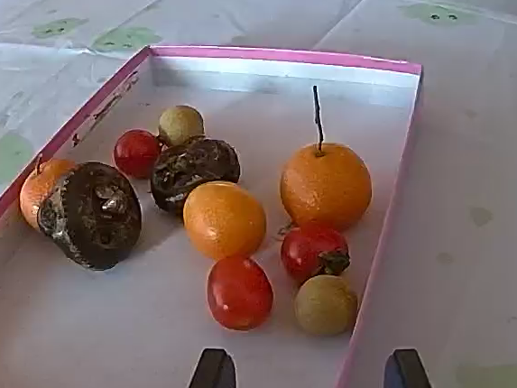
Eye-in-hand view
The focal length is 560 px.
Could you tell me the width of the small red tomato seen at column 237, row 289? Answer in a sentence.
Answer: A grasp on the small red tomato seen at column 237, row 289 requires a jaw opening of about 0.026 m.
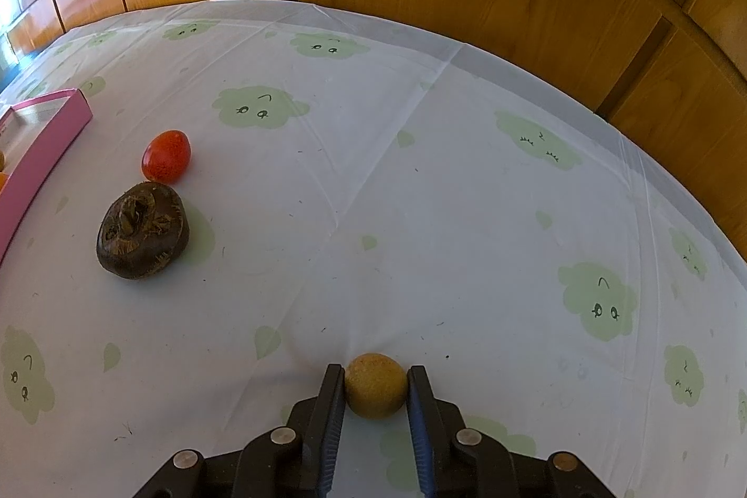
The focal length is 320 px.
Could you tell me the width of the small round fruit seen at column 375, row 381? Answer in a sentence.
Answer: A grasp on the small round fruit seen at column 375, row 381 requires a jaw opening of about 0.022 m.
